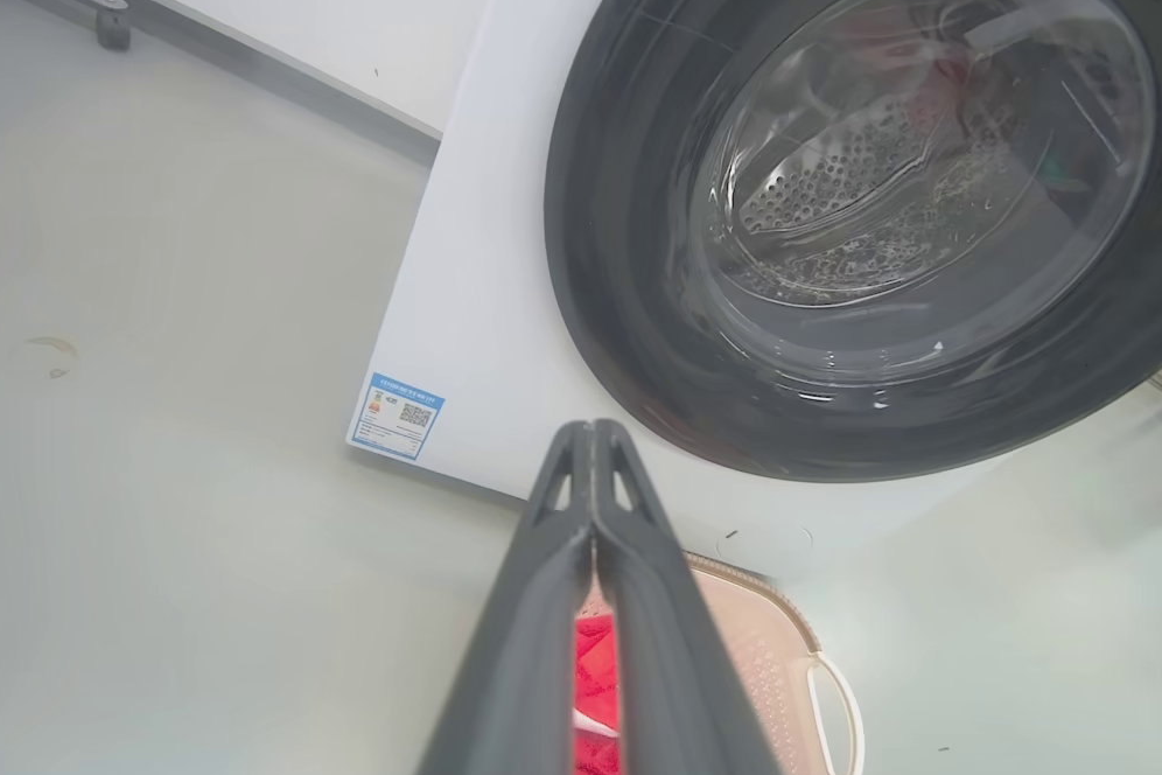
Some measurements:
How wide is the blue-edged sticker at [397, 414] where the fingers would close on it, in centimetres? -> I'd put it at 6.9 centimetres.
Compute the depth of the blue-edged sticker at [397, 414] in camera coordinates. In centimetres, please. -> Depth: 55.6 centimetres.
